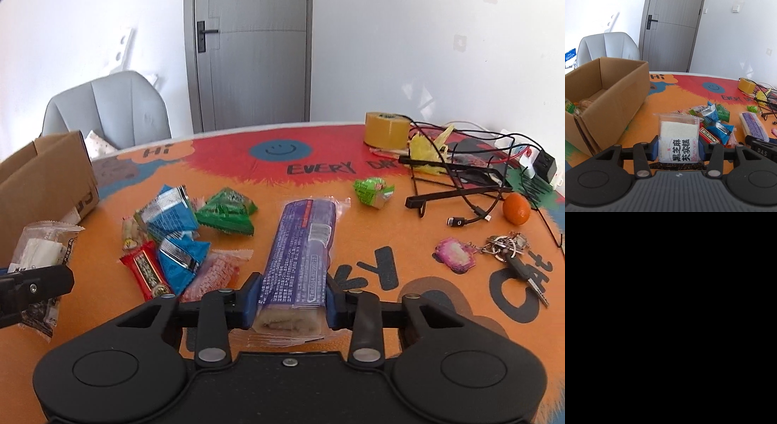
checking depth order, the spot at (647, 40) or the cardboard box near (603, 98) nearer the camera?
the cardboard box near (603, 98)
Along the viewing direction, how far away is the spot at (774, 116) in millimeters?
339 millimetres
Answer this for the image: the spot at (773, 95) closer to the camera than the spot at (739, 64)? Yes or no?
yes
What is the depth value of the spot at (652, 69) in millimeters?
1859 millimetres
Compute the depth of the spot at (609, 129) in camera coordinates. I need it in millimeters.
146 millimetres
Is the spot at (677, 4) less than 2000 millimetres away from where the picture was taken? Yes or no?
yes
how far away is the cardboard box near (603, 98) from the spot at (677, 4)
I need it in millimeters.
1881 millimetres
